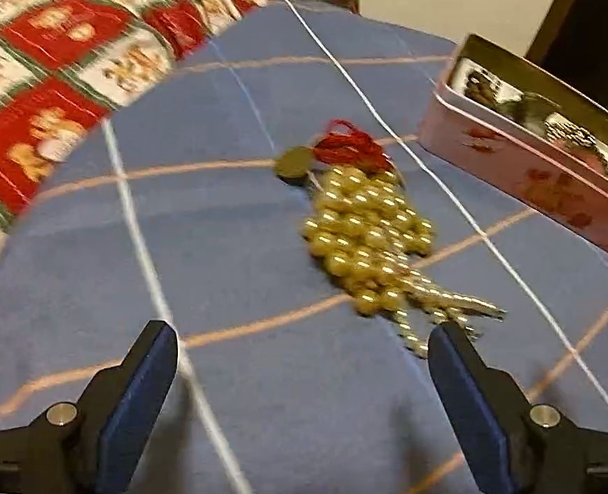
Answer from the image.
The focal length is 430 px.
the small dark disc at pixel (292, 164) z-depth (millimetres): 228
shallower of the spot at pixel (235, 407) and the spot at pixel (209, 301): spot at pixel (235, 407)
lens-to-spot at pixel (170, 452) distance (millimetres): 125
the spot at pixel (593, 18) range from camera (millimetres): 2091
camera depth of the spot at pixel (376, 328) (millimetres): 185
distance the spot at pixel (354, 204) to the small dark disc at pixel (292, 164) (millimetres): 50
